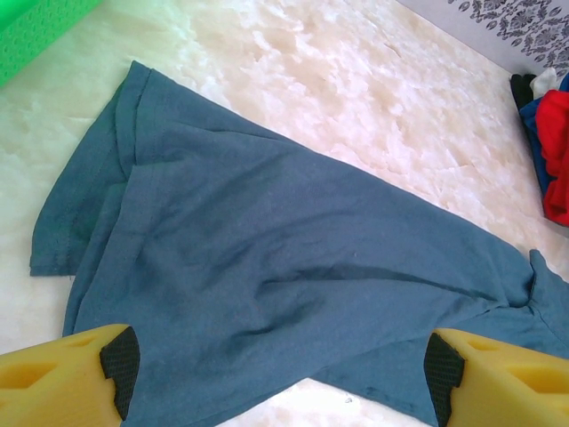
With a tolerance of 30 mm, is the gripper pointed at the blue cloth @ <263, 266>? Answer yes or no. No
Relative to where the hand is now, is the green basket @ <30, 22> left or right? Left
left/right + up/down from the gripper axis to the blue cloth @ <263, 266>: 13 mm left, 72 mm down
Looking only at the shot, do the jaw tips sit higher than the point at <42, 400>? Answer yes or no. Yes
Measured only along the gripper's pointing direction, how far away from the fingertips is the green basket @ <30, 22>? 150 mm
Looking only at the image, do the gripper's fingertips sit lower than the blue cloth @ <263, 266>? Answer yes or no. Yes
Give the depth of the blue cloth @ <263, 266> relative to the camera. 253 mm
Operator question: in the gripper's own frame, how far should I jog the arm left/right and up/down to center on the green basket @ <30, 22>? 140 mm left, 84 mm up
